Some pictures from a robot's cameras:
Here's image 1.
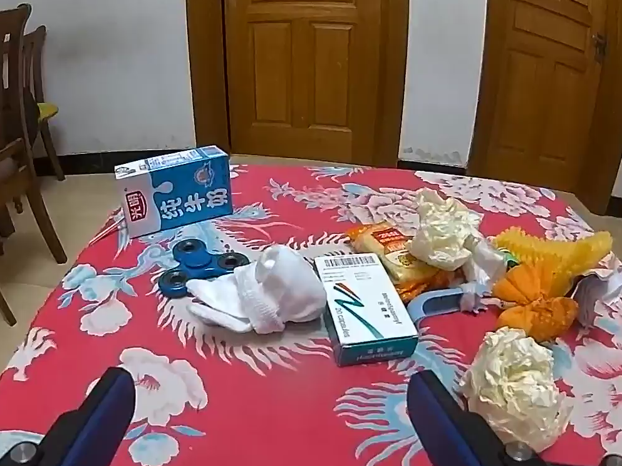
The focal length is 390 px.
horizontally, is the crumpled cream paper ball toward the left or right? Right
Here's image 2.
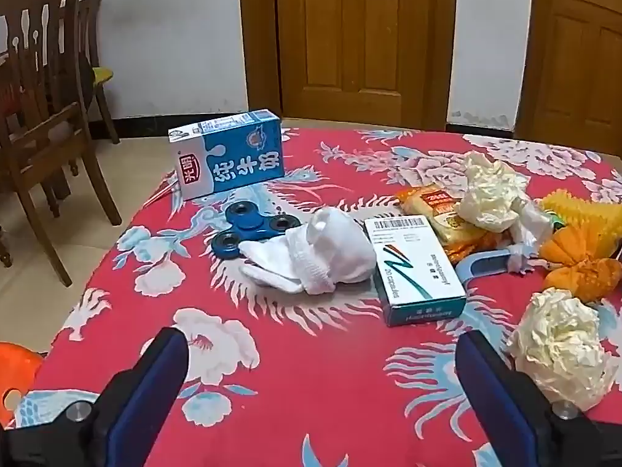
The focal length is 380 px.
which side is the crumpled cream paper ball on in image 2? Right
